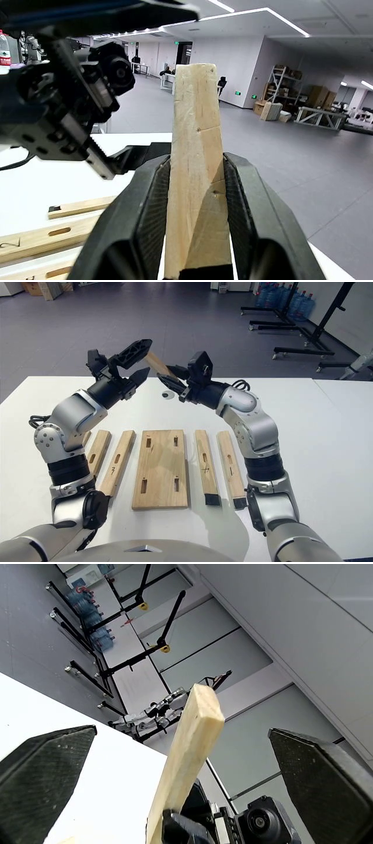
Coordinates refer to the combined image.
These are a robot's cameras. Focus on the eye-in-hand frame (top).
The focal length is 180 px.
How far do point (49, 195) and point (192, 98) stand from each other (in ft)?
1.462

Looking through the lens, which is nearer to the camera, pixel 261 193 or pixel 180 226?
pixel 261 193

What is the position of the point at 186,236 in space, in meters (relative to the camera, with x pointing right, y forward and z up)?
(-0.003, 0.083, -0.041)

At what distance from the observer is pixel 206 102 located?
0.370 ft

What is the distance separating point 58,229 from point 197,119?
0.359 metres

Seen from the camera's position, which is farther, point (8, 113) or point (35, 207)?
point (35, 207)

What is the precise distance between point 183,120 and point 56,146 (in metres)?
0.079

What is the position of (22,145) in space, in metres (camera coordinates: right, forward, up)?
(-0.106, 0.110, 0.002)

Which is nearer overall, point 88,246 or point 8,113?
point 88,246

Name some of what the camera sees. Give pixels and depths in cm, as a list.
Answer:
- short wooden crossbar (197, 146): 10.1 cm

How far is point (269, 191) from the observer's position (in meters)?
0.067

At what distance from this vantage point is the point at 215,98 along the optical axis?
0.374 ft

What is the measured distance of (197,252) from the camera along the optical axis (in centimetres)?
8.1

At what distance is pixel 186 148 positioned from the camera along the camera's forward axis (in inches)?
3.96

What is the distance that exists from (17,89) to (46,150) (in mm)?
38

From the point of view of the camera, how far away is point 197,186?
9.2cm

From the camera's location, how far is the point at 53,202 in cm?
37.8

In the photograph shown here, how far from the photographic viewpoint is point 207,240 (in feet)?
0.271
